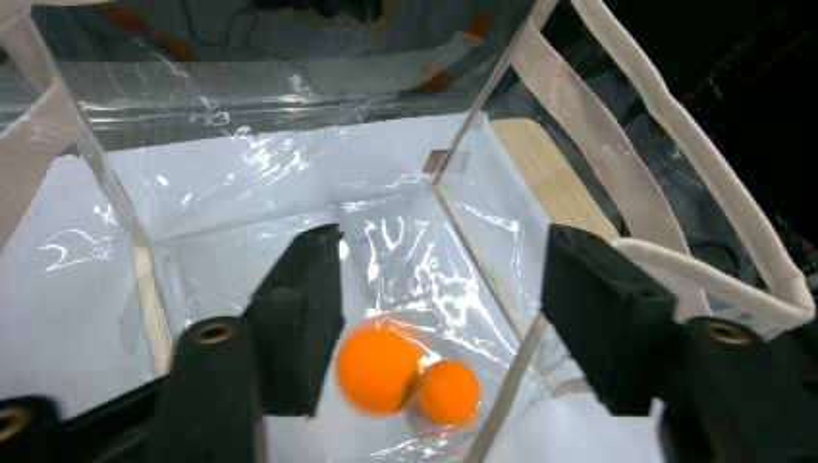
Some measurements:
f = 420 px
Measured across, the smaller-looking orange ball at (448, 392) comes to 38 mm.
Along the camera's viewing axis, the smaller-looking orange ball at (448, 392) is 263 mm out.
